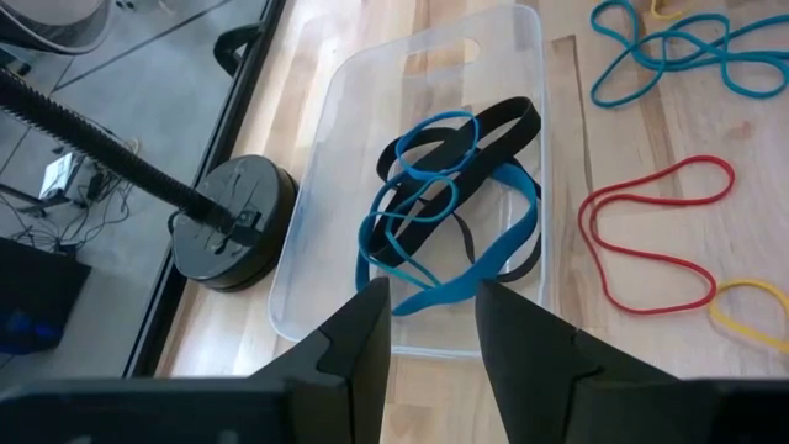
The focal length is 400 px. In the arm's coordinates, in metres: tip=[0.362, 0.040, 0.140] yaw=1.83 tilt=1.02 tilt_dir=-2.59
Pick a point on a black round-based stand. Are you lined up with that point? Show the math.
Black round-based stand: pixel (223, 259)
Spot straight below the gripper: (528, 393)
Offset right in the image ≈ -0.215 m
Offset up in the image ≈ 0.116 m
Image right, in the arm's axes = (cos(yaw), sin(yaw)) = (cos(1.83), sin(1.83)) = (-0.256, 0.967)
Image up, in the arm's axes = (-sin(yaw), cos(yaw)) = (-0.967, -0.256)
Move = offset right * image right + offset up * image up = -0.215 * (-0.256, 0.967) + 0.116 * (-0.967, -0.256) = (-0.057, -0.238) m
New position = tip + move = (0.362, 0.040) + (-0.057, -0.238) = (0.305, -0.198) m
Distance to move = sqrt((-0.057)^2 + (-0.238)^2) = 0.245 m
Lined up (within 0.02 m)? 0.245 >= 0.02, so no
